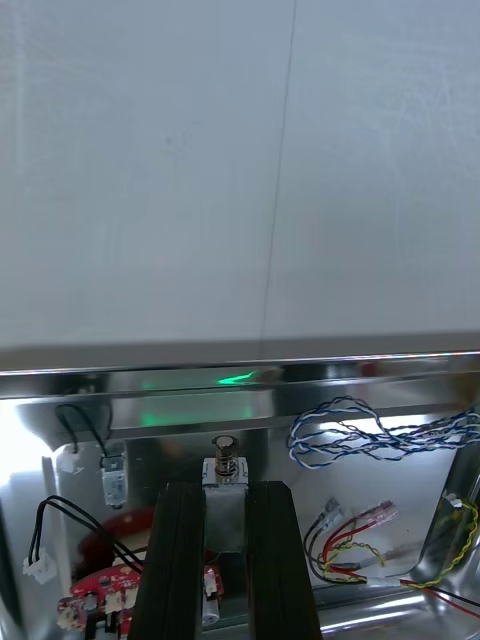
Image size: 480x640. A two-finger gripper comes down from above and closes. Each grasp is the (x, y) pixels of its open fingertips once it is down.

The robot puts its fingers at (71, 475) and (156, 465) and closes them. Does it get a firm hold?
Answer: Yes

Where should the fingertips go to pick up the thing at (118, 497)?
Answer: [[81, 481], [150, 468]]

